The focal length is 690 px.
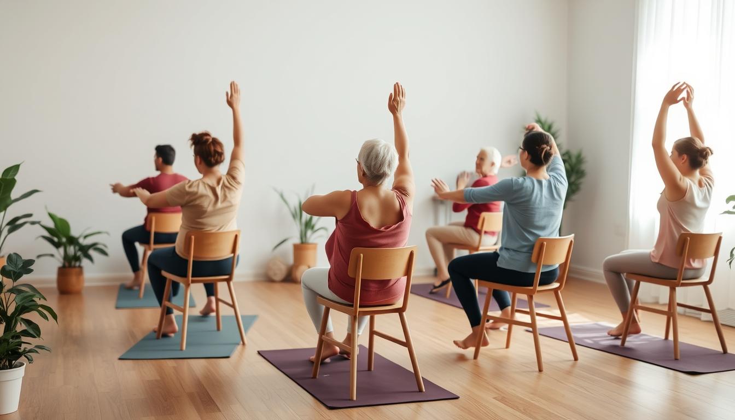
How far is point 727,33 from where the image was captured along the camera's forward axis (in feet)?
16.6

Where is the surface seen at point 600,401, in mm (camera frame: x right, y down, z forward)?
(1030, 847, 3049)

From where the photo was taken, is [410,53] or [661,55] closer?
[661,55]

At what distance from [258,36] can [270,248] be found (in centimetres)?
197

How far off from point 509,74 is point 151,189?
3.95 metres

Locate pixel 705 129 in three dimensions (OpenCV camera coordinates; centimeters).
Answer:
(255, -61, 521)

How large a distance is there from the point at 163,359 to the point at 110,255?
2682 millimetres

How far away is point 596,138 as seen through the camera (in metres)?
6.85

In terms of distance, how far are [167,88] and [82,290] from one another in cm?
188

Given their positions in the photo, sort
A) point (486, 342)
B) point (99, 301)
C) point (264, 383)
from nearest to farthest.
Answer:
point (264, 383) → point (486, 342) → point (99, 301)

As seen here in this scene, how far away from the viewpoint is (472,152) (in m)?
7.21

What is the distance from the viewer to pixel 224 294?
5652 mm

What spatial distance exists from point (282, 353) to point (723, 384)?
2244mm

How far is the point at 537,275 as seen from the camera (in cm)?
358

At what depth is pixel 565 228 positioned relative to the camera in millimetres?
7223

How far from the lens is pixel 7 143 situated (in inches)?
224

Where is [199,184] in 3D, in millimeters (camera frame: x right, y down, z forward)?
(-955, -144, 3918)

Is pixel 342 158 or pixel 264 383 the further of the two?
pixel 342 158

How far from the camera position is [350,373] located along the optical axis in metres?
3.11

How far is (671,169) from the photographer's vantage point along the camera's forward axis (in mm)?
3732

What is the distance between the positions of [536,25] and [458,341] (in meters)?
4.52

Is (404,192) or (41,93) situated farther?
(41,93)

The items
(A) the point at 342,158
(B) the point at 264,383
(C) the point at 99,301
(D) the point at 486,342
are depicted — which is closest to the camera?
(B) the point at 264,383
